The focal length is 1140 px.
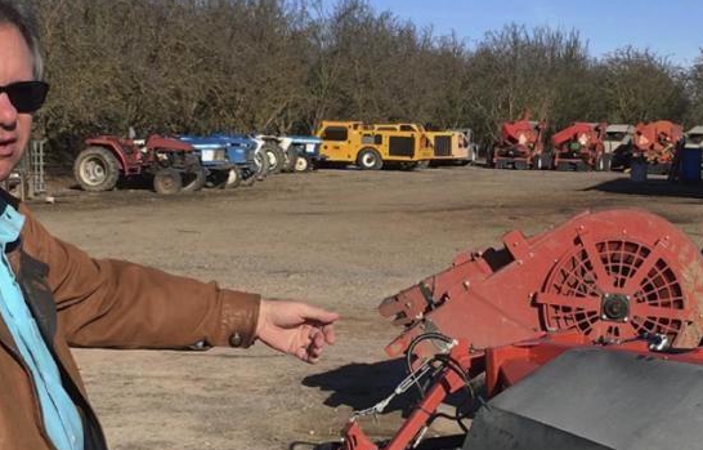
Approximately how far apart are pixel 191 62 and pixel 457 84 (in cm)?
2276

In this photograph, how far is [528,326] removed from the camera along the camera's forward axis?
5.73 meters

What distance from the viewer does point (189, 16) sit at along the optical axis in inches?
1488

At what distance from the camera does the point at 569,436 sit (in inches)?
139

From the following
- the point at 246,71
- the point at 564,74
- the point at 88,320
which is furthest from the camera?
the point at 564,74

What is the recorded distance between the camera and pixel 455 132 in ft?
148

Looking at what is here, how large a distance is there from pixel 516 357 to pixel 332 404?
3.08 metres

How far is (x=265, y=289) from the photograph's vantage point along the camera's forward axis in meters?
12.3

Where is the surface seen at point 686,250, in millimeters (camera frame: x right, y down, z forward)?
(1658, 127, 5633)

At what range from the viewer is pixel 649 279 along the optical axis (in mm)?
5667

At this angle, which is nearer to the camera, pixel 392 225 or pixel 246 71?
pixel 392 225

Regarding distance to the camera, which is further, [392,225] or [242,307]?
[392,225]

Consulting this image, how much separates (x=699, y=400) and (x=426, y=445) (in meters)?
1.82

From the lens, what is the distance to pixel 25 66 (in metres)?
1.95

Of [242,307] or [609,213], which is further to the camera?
[609,213]

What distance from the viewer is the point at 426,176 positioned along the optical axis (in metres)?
38.2

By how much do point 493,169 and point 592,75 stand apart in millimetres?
16697

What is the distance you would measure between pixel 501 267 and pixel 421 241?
1137 cm

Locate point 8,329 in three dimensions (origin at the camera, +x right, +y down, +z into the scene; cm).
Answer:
(-57, 17, 188)

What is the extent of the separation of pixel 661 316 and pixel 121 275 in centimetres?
365

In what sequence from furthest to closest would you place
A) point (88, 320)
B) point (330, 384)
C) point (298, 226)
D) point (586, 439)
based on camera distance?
point (298, 226) > point (330, 384) > point (586, 439) > point (88, 320)

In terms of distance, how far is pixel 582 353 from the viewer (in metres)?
3.95

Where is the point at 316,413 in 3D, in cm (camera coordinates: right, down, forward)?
(-22, 118, 718)
